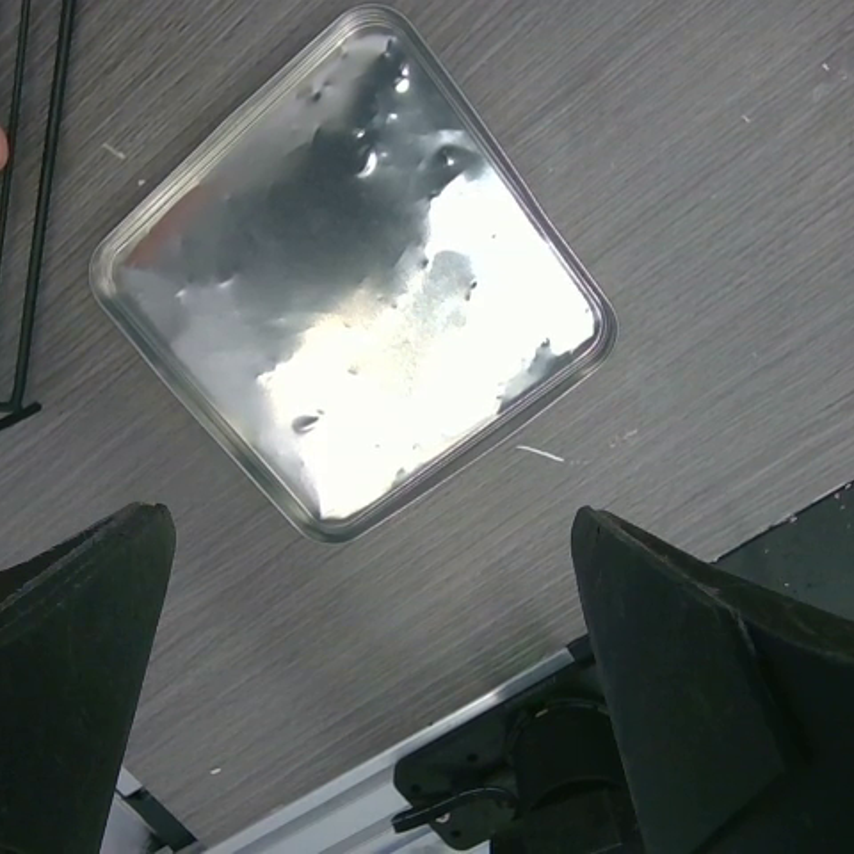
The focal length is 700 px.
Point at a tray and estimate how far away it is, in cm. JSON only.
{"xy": [346, 283], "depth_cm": 32.2}
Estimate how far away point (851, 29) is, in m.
0.28
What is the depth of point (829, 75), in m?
0.28
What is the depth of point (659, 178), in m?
0.30
